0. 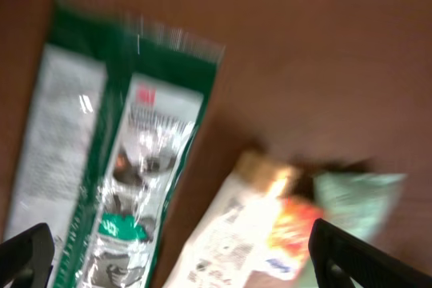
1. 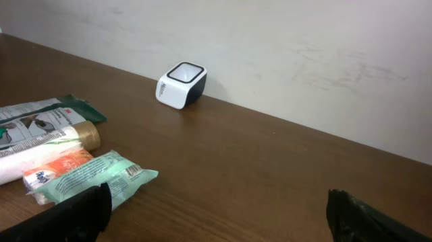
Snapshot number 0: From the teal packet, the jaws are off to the right as seen in the photo.
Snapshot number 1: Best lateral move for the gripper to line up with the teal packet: left.
